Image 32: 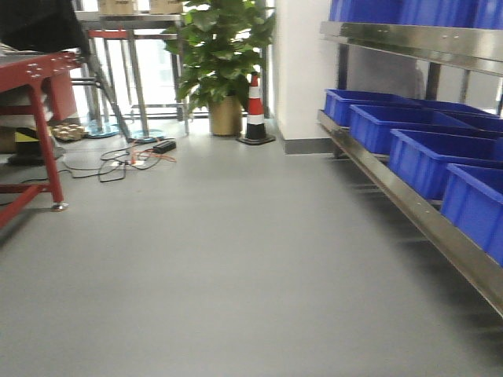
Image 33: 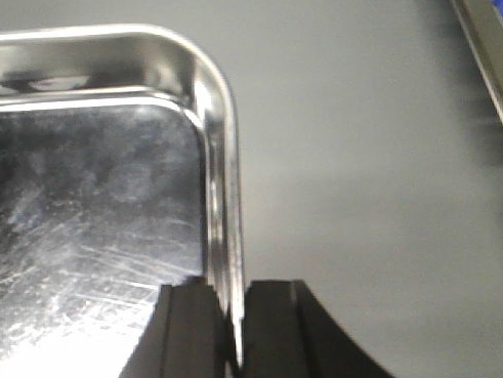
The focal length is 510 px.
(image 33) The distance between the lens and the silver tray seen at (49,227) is 153 mm.
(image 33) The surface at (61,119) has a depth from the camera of 159 mm.
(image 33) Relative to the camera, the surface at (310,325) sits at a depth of 95 mm.
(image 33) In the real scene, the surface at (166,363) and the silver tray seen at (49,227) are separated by 83 mm, point to point.
